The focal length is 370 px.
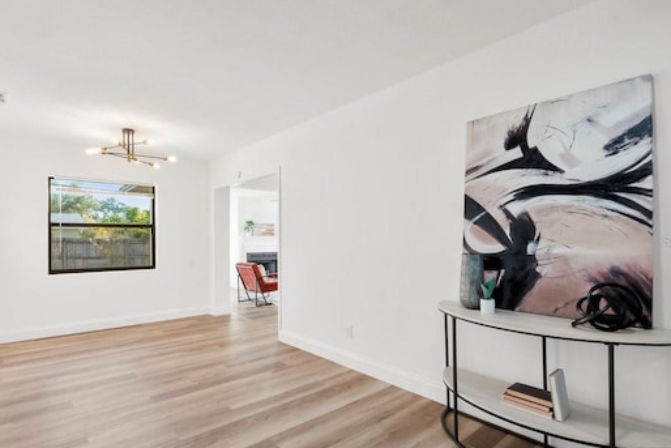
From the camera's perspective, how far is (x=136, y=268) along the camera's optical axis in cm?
533

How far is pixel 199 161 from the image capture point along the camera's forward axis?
5.94m

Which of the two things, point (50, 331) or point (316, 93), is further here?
point (50, 331)

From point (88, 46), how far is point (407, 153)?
2.43m

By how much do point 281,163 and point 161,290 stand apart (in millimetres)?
2830

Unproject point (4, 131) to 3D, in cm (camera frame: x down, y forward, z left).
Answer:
(-108, 411, 385)

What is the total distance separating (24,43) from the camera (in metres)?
2.38

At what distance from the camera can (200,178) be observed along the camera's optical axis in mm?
5959

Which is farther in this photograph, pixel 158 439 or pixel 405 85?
pixel 405 85

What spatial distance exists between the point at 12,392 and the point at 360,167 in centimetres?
353

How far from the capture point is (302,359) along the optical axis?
3.78 meters

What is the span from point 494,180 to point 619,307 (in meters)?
0.99

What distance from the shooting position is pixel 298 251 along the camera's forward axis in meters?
4.22

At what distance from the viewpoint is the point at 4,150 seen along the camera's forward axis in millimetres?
4287

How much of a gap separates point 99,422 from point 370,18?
10.4ft

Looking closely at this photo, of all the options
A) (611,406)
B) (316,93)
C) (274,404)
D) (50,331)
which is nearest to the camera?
(611,406)

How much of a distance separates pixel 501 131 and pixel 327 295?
7.22 ft

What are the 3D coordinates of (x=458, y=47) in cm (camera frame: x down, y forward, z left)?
(-121, 271, -84)

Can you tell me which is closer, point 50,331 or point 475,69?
point 475,69

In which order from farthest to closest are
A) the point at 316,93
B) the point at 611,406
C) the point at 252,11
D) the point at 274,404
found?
the point at 316,93
the point at 274,404
the point at 252,11
the point at 611,406

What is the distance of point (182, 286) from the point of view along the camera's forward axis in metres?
5.71

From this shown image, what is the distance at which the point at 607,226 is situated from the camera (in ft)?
6.92

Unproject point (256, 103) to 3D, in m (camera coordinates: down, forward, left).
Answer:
(-1.15, 3.60, 0.77)
